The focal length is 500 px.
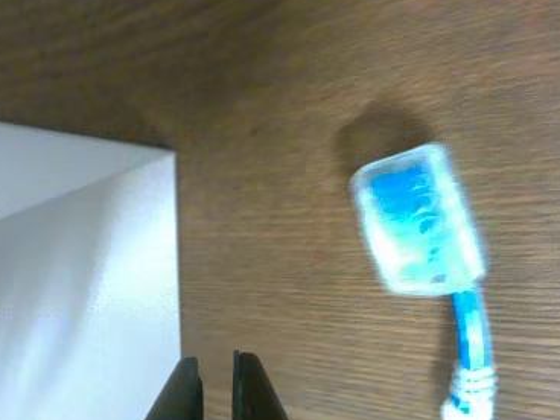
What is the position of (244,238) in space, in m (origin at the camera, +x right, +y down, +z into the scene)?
(-0.013, 0.010, 0.169)

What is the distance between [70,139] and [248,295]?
3.52 inches

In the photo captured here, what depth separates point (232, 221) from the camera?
0.552 feet

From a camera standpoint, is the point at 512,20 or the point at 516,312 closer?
the point at 512,20

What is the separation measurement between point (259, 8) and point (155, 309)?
10.5cm

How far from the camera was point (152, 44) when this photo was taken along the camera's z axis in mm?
158

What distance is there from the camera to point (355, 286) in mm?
157

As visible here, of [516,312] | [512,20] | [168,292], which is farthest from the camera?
[168,292]

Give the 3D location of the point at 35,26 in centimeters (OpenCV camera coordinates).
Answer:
(-9.4, -7.1, 17.6)

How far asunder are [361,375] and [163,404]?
107 mm

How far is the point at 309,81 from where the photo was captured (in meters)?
0.14

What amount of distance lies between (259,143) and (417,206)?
52 millimetres

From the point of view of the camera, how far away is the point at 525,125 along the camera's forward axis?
0.409 feet

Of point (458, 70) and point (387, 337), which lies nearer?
point (458, 70)

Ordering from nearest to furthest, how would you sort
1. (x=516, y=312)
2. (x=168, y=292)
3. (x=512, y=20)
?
(x=512, y=20), (x=516, y=312), (x=168, y=292)

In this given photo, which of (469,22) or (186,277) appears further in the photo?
(186,277)

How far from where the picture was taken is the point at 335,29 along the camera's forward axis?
0.440 ft

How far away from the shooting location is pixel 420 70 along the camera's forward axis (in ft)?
0.42

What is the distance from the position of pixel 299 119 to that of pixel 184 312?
91mm

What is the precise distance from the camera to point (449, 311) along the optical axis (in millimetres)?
148

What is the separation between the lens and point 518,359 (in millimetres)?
144

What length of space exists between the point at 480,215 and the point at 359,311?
4.7 centimetres

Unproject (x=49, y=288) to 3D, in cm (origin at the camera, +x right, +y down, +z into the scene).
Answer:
(-5.8, 2.0, 11.8)
